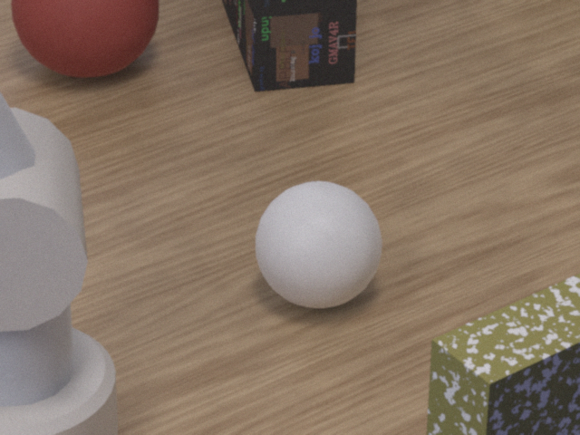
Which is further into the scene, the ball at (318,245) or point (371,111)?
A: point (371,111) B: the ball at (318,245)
A
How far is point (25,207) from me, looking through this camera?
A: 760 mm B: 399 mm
A
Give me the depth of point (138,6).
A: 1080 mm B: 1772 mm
A
